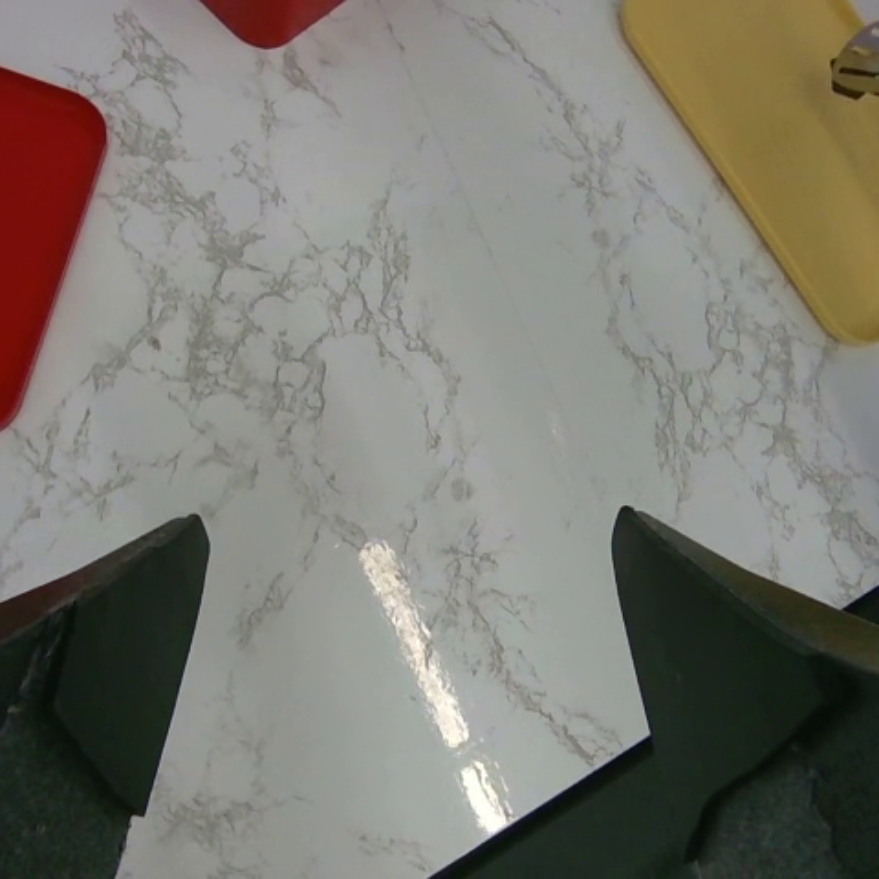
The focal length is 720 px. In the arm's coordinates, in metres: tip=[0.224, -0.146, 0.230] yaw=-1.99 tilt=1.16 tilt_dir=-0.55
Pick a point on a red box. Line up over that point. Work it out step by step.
Red box: at (262, 26)
Going straight down, the gripper lands at: (278, 591)
Gap right in the picture ≈ -0.026 m
Gap up in the picture ≈ 0.305 m
Picture right, in the arm's axes = (cos(yaw), sin(yaw)) = (cos(-1.99), sin(-1.99)) = (-0.407, -0.913)
Picture up, in the arm's axes = (-sin(yaw), cos(yaw)) = (0.913, -0.407)
Move = gap right × picture right + gap up × picture up = -0.026 × (-0.407, -0.913) + 0.305 × (0.913, -0.407) = (0.289, -0.100) m
Target = tip + move = (0.224, -0.146) + (0.289, -0.100) = (0.513, -0.246) m
Length of the move = √(0.289² + (-0.100)²) = 0.306 m
Already lined up (within 0.02 m)? 0.306 ≥ 0.02, so no
